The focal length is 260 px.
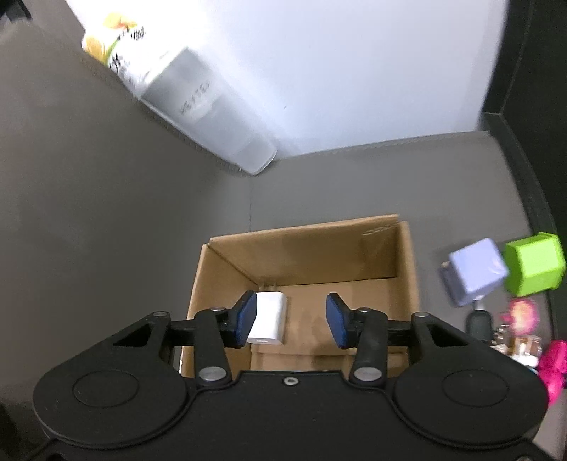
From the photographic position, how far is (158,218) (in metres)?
0.222

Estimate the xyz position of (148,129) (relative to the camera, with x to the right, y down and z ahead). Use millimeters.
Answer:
(-140, -105, 215)

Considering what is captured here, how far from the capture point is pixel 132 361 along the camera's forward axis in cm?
5.4

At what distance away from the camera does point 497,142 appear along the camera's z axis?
0.800ft

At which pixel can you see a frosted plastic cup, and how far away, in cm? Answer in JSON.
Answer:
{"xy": [209, 117], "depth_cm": 25.0}

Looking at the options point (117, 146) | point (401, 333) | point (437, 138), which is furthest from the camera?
point (437, 138)

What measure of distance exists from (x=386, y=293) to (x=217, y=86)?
0.261m

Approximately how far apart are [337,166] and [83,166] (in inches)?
10.49

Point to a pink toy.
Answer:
(556, 362)

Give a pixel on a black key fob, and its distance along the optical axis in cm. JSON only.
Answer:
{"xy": [478, 323], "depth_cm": 17.7}

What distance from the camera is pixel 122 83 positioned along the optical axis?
0.188 m

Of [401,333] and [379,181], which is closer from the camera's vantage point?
[401,333]

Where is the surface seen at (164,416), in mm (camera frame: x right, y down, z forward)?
(-25, 36, 39)

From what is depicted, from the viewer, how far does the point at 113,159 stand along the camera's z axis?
182mm

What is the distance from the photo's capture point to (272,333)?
204 millimetres

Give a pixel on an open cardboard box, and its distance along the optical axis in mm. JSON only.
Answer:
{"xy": [308, 245], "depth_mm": 188}

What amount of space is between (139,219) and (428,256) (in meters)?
0.264

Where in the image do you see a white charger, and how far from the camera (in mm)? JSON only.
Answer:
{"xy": [269, 317], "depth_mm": 210}

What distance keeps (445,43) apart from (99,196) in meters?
0.366

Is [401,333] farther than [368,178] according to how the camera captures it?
No

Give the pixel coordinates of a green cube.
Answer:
[533,264]

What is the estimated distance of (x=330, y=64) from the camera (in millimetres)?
236

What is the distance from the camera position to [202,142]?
0.896 ft
